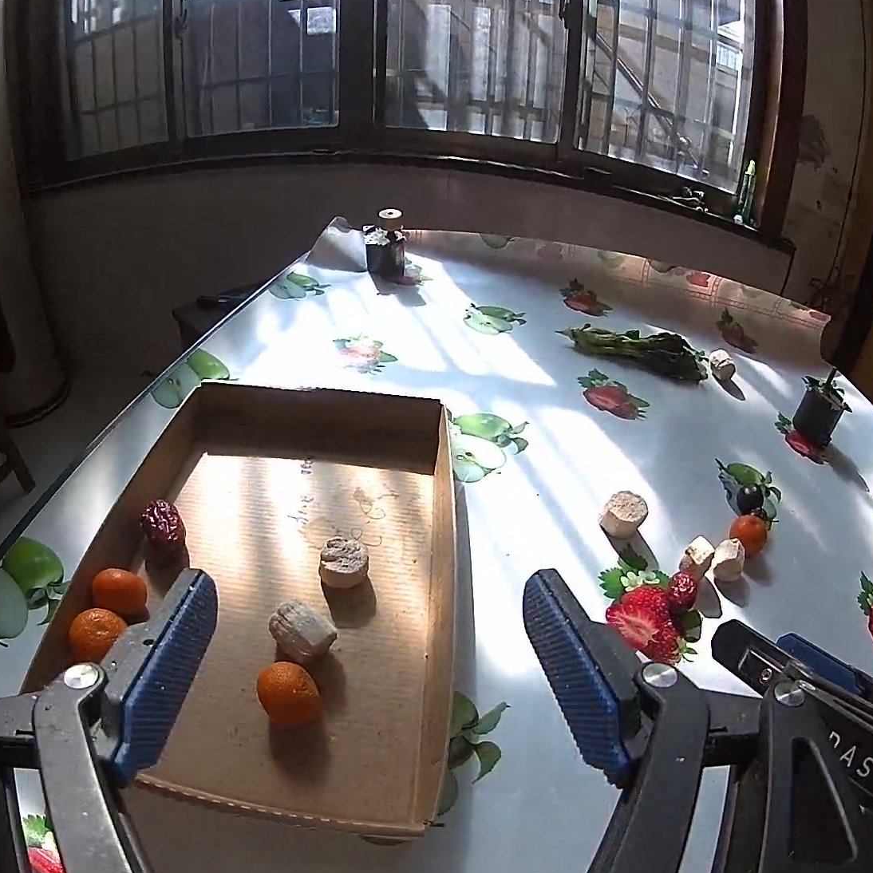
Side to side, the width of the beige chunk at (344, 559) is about 2.8cm.
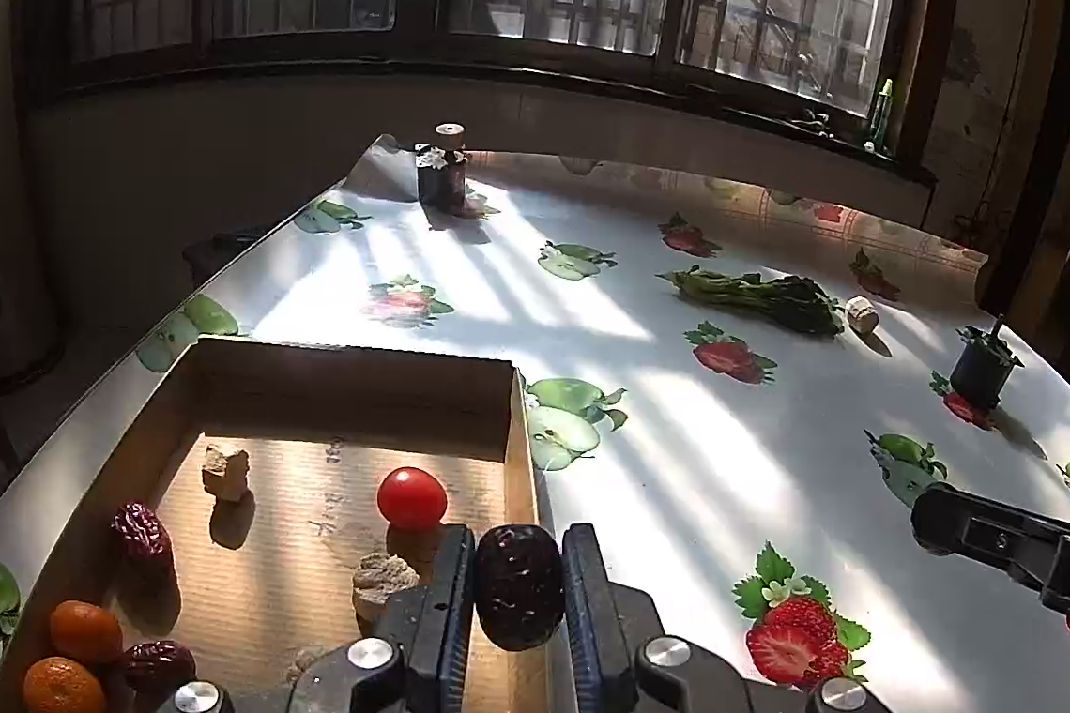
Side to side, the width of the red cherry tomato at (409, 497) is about 3.2cm.
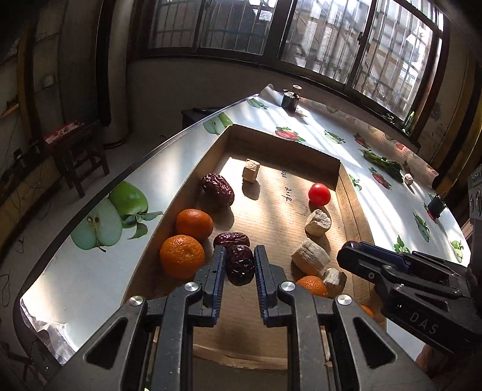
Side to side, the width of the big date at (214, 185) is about 2.4cm.
